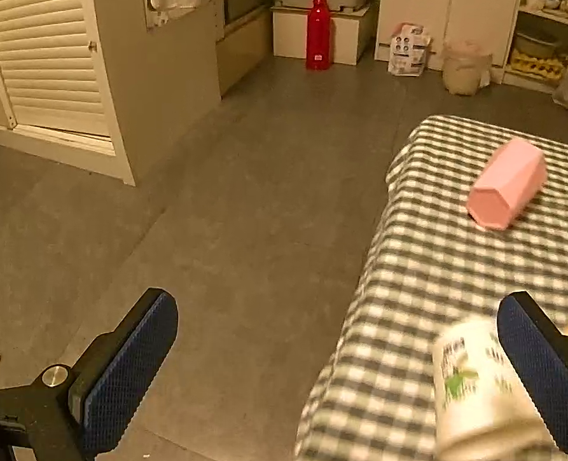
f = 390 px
(1) What depth would a depth sensor at the camera report for point (x=310, y=26), in cm? No need to be exact. Just the number.
Solution: 168
(2) How long would a straight line from point (x=260, y=313) to point (x=292, y=143) be, in cm? No need to be exact. Just the number.
Solution: 69
(3) At what distance from the camera does point (x=260, y=313) appear, in cm? No need to be exact. Just the number.
Solution: 88
(4) Tell me the distance between the camera and point (x=315, y=78). [cm] No need to be exact. Just the number.
Solution: 173
(5) From this vantage point, how far off is point (x=247, y=444), in cm? No need to be exact. Just the number.
Solution: 67
